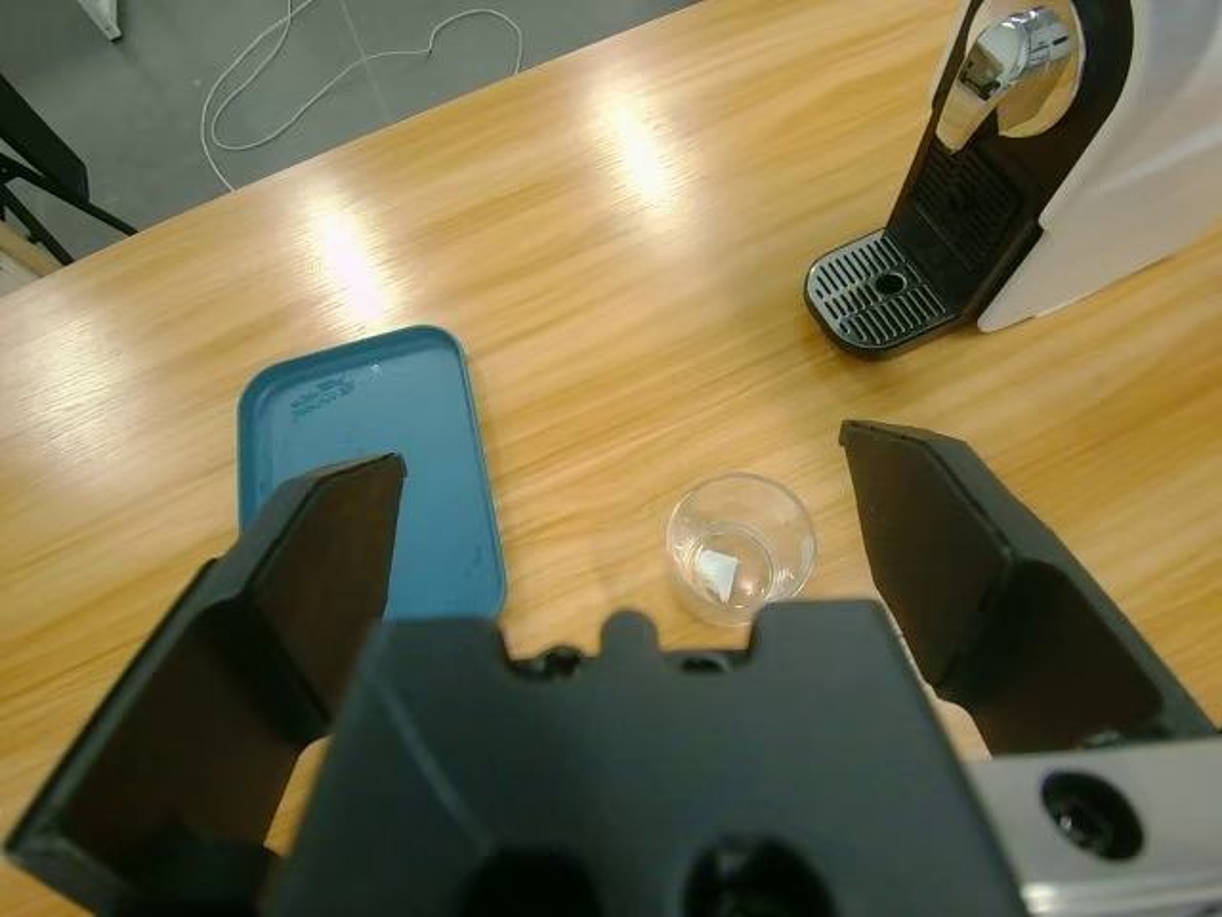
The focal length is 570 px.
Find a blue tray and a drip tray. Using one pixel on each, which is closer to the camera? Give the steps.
Blue tray: pixel (388, 392), depth: about 41.6 cm
Drip tray: pixel (871, 300), depth: about 37.7 cm
Depths: 37.7 < 41.6
Closer: drip tray
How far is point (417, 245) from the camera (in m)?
0.462
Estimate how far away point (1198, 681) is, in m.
0.306
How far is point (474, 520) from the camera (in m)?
0.378
